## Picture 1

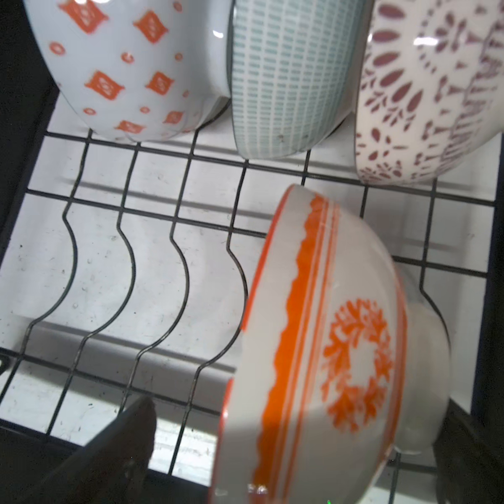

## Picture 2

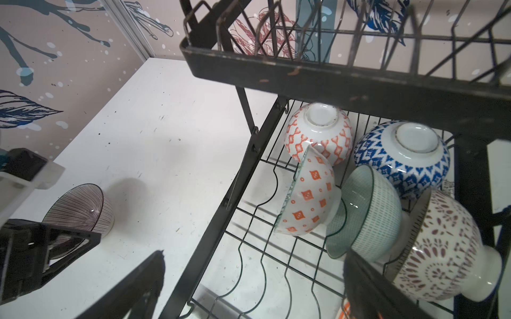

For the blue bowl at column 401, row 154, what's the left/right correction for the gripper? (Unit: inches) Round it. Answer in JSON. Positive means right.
{"right_in": 7}
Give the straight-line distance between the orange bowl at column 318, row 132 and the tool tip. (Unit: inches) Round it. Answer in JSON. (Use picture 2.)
{"value_in": 8}
